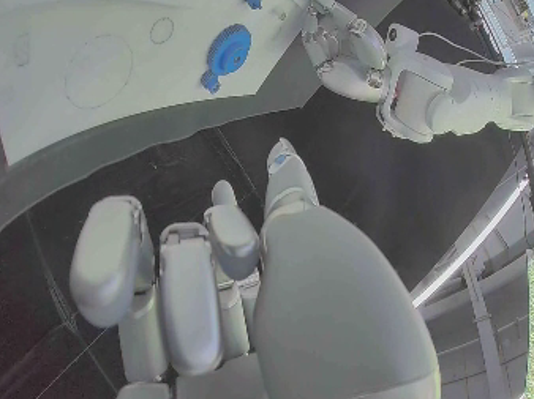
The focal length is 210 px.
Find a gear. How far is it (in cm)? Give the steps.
Position in the image: (229, 51)
Endpoints: (218, 72), (241, 26)
Apparent span = sqrt((241 - 218)**2 + (72 - 26)**2) = 51 px
True span ~ 5.4 cm
Depth = focal length * true span / apparent span = 210 * 5.4 / 51 = 22.2 cm
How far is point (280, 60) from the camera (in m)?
0.365
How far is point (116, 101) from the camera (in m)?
0.159
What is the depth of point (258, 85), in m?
0.389
